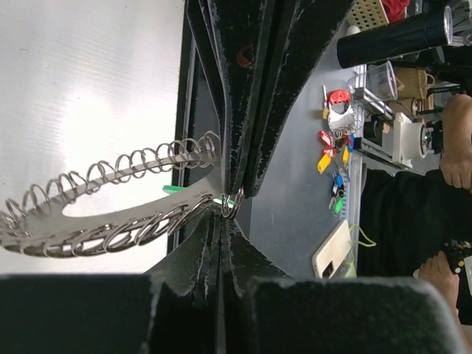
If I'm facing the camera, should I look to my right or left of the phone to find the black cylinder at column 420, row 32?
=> Left.
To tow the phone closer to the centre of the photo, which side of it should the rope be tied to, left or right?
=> Left.
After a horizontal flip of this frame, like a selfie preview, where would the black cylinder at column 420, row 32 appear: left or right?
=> Left.
